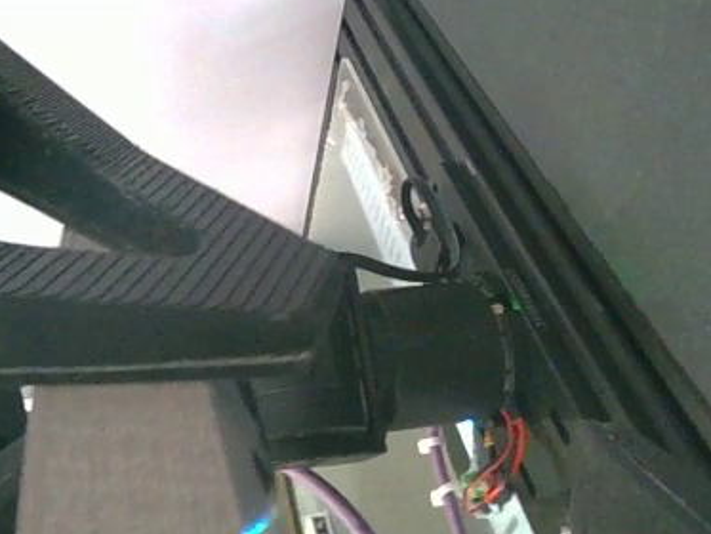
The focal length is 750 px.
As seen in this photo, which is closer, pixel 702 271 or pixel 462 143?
pixel 702 271

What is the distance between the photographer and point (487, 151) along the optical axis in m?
0.37

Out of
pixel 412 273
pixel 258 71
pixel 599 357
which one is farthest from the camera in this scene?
pixel 258 71

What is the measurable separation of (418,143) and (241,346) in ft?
1.23

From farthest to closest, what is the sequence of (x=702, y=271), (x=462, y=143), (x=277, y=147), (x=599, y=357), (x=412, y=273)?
(x=277, y=147) > (x=462, y=143) > (x=412, y=273) > (x=599, y=357) > (x=702, y=271)

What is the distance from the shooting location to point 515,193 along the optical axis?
13.39 inches

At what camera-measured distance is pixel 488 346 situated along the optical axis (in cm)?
32.2

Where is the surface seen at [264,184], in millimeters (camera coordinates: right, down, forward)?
(-82, -74, 659)

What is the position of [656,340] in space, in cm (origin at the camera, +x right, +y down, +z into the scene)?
(10.3, 2.5, 26.6)

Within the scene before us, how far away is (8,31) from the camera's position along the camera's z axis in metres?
0.49

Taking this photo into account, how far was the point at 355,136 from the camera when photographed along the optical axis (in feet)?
1.78

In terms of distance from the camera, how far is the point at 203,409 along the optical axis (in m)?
0.07

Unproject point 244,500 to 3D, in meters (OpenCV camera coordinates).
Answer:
(-0.009, 0.019, 0.062)

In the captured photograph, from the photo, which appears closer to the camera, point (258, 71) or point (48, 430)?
point (48, 430)

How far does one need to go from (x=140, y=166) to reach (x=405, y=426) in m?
0.25

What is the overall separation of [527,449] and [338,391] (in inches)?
3.64

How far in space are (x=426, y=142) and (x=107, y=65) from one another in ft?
0.86

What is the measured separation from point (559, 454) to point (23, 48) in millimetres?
438

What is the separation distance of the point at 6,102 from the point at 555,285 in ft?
0.83

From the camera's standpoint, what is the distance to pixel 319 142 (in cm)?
64.1

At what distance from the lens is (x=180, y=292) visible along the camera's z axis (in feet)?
0.23

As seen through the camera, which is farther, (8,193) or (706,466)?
(706,466)

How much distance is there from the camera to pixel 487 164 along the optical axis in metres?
0.36
